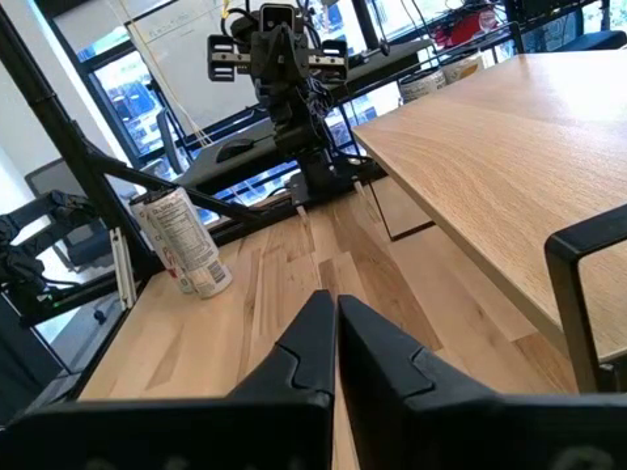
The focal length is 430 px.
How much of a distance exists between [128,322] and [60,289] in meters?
0.314

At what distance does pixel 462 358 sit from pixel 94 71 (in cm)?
395.3

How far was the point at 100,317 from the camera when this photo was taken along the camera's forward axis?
328.5 centimetres

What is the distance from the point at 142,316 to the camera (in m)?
0.633

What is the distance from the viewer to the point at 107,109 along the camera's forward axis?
354.3cm

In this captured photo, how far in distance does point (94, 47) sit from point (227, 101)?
1.165m

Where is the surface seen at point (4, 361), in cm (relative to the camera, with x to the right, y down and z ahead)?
(-176.2, 72.3, 235.7)

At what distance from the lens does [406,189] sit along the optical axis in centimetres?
26.5

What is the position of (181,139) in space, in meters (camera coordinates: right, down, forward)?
(-1.101, -0.794, 3.502)

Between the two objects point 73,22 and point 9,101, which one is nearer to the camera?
point 9,101

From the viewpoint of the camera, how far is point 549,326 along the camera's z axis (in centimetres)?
12.4

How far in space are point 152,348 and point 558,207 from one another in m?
0.490

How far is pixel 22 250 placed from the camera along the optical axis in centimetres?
80.0

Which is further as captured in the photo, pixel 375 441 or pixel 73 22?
pixel 73 22

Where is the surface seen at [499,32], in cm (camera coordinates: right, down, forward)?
(99.7, -109.1, 229.0)

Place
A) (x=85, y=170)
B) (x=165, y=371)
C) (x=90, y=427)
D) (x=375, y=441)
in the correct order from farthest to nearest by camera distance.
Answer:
(x=85, y=170) → (x=165, y=371) → (x=375, y=441) → (x=90, y=427)

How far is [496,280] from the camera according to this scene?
0.156 m

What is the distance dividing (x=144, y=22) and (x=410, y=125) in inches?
139.34

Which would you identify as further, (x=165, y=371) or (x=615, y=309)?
(x=165, y=371)

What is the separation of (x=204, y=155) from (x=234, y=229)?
80.8 cm

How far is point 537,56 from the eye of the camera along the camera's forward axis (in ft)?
1.351

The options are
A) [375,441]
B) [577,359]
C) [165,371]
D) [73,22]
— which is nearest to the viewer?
[375,441]

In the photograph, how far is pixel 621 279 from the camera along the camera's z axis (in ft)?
0.408
